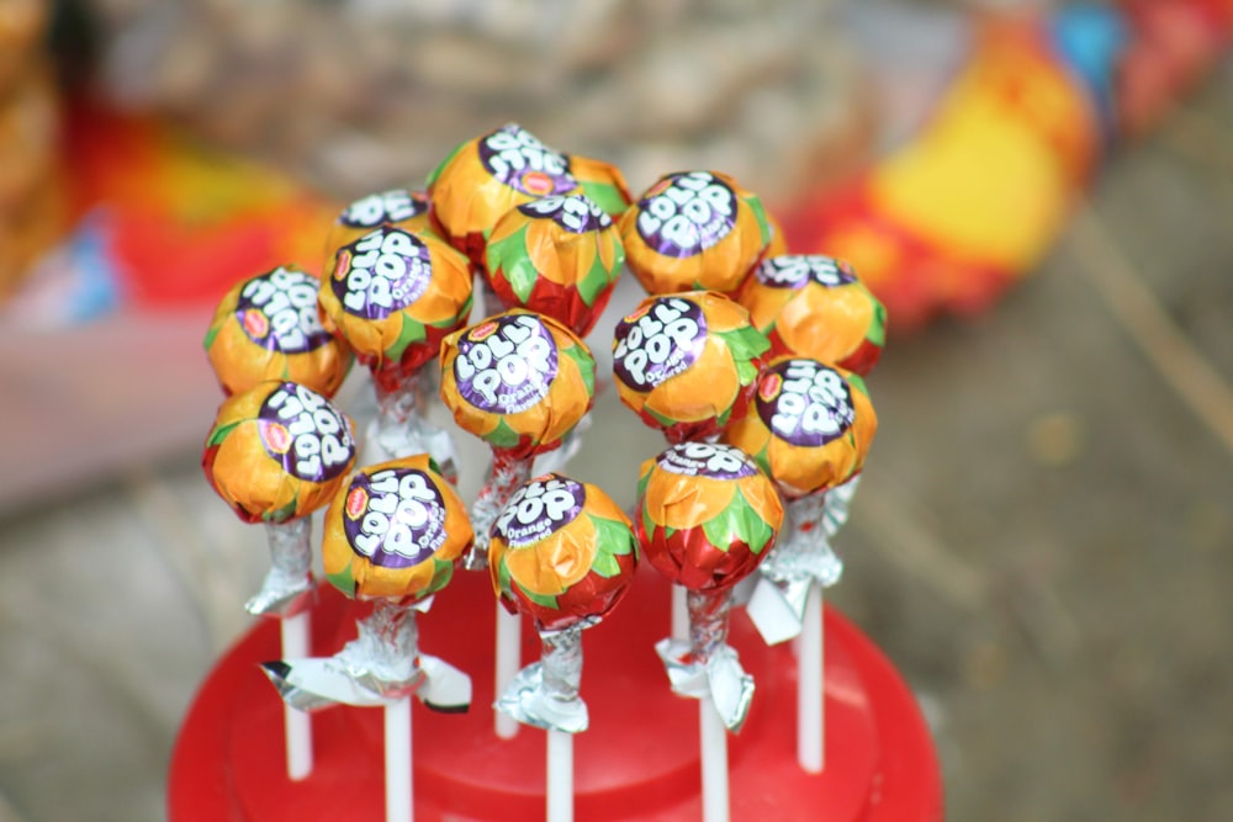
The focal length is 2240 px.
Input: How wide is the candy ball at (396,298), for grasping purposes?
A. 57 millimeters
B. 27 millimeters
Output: B.
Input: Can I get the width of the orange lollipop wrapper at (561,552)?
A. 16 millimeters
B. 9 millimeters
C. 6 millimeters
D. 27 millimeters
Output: D.
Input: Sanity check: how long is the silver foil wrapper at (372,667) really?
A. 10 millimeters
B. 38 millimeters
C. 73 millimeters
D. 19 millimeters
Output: B.
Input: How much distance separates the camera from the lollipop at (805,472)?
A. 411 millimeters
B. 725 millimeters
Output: A.
